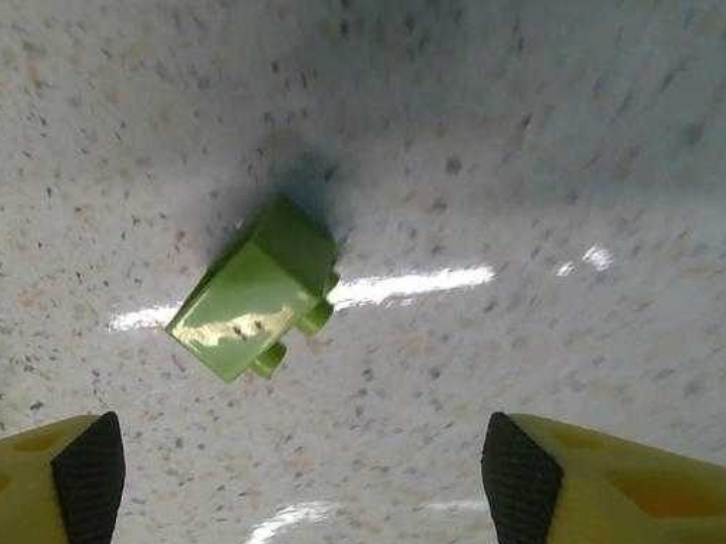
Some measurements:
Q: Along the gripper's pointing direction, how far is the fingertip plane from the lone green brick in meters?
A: 0.030
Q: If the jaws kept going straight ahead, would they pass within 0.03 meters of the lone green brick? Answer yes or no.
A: yes
